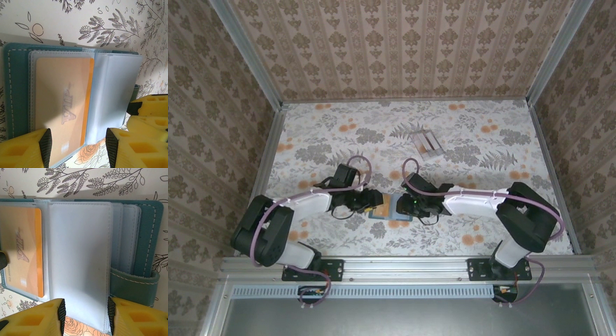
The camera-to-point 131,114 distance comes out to 176mm.
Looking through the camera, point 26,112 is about 81mm away.
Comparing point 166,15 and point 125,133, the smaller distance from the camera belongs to point 125,133.
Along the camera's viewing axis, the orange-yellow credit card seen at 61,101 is 98mm out.
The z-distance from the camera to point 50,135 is 88mm.
